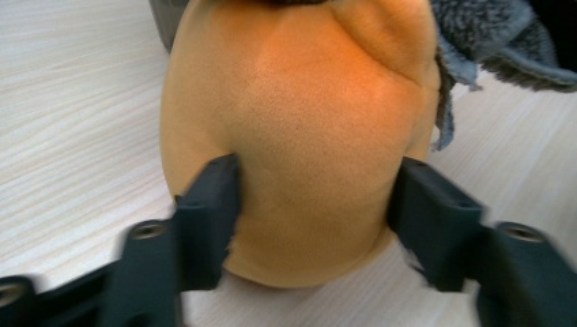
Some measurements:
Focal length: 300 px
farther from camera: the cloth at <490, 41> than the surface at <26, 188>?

Nope.

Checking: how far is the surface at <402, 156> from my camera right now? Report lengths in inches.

Close to 3.4 in.

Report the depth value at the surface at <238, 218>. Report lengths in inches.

I'd estimate 3.8 in.

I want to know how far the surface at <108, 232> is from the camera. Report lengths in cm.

Somewhere near 16.0 cm.

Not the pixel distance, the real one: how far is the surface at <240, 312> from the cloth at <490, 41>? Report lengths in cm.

Close to 15.3 cm.

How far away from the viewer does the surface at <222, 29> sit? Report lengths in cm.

It's about 8.7 cm away.

